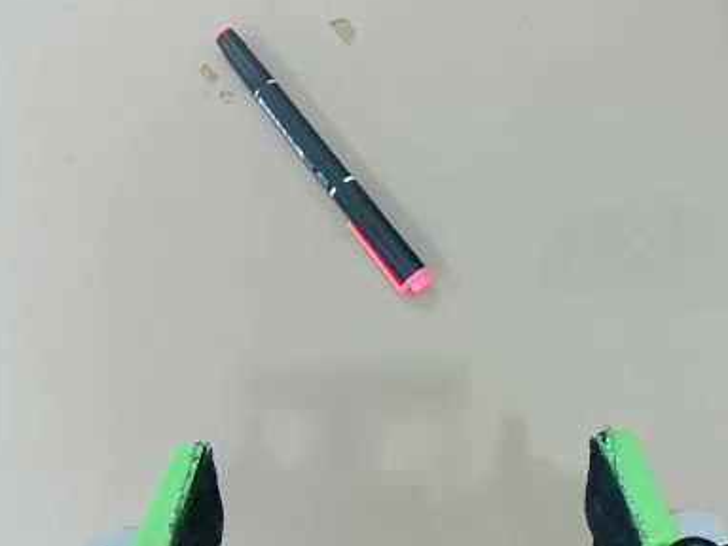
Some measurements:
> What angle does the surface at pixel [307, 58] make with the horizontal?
0 degrees.
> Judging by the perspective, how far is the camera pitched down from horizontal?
78 degrees.
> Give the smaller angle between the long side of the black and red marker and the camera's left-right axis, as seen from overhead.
52 degrees.
